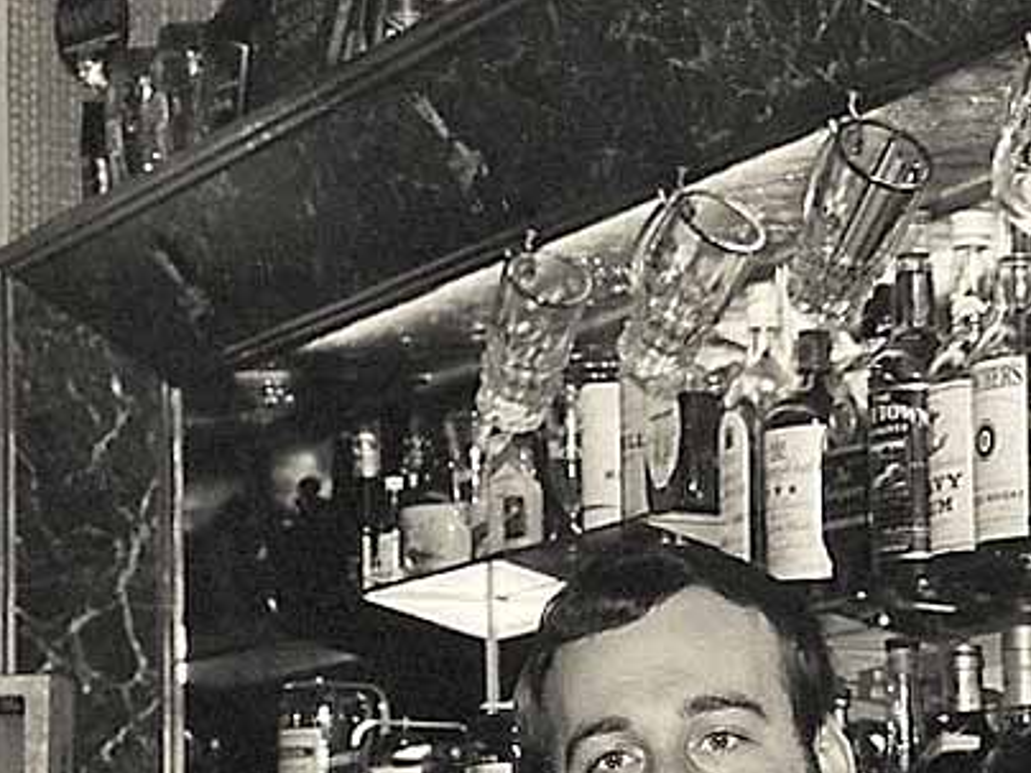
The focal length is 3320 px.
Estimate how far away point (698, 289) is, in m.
3.38
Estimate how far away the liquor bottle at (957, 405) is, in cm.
317.6
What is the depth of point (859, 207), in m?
3.14
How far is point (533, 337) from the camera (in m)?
3.65
